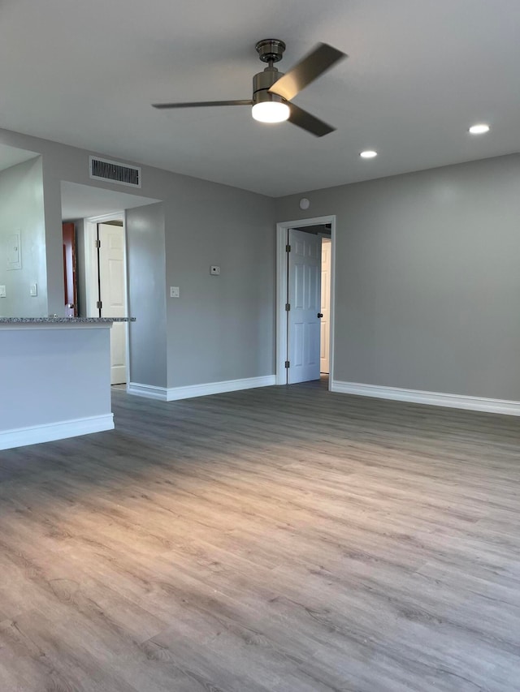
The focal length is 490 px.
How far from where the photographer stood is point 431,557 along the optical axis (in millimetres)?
2057

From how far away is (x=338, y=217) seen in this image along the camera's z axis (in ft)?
19.8

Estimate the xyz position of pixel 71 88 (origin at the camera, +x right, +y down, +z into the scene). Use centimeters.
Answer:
(-127, -174, 332)

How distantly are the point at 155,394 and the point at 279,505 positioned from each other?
340 centimetres

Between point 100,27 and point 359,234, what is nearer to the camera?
point 100,27

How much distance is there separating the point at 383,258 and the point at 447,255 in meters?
0.73

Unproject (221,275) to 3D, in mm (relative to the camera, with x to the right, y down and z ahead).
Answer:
(-475, -870, 6074)

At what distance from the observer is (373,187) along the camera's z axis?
572cm

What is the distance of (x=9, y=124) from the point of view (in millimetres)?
3984

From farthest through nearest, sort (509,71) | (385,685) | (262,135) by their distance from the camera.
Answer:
(262,135)
(509,71)
(385,685)

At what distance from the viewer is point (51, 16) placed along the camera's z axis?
8.27 feet

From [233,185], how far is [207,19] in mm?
3512

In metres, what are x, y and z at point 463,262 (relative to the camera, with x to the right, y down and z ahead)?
(2.11, -0.87, 5.11)

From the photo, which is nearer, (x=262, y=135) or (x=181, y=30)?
(x=181, y=30)

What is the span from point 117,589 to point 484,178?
4.89m

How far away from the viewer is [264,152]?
4668 millimetres

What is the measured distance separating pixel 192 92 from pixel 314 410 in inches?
121

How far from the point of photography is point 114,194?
5.12 meters

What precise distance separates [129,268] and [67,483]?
3.53 m

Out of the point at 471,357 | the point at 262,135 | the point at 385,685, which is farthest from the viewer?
the point at 471,357

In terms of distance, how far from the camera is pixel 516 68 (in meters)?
3.03

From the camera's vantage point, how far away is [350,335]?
6031mm

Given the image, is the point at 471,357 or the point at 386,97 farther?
the point at 471,357
